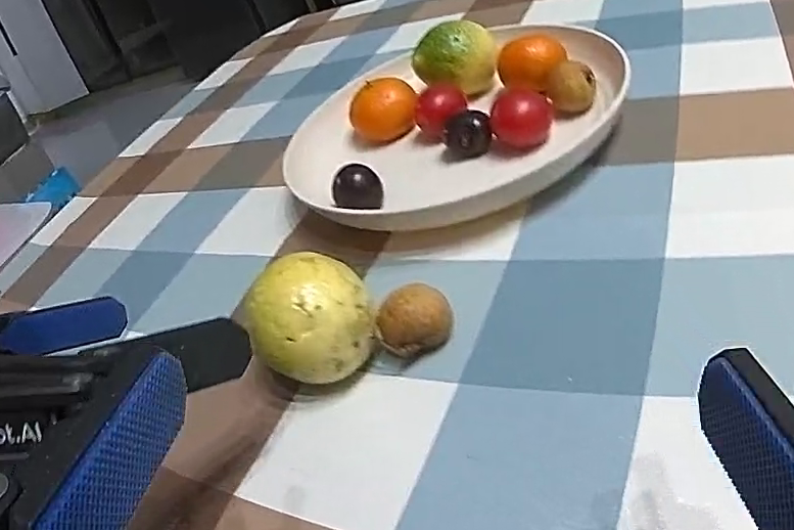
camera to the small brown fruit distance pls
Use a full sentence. The small brown fruit appears at a camera distance of 0.230 m.
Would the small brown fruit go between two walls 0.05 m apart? Yep.
